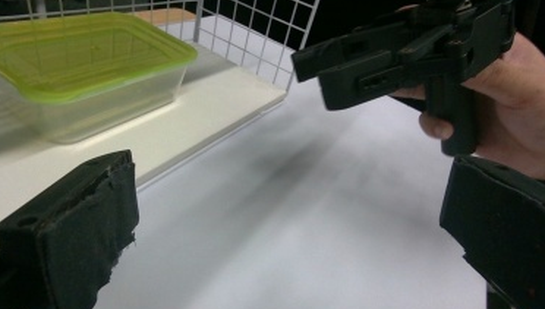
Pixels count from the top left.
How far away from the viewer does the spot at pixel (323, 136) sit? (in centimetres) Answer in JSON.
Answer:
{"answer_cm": 36.2}
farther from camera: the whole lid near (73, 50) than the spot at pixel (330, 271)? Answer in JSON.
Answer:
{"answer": true}
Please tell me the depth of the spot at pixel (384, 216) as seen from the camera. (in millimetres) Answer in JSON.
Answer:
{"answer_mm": 287}
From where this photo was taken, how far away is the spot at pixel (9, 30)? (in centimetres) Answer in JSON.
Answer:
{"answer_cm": 23.7}
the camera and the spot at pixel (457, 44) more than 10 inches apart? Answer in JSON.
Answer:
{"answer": false}
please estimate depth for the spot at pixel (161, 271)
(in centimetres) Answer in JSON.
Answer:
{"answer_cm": 19.0}
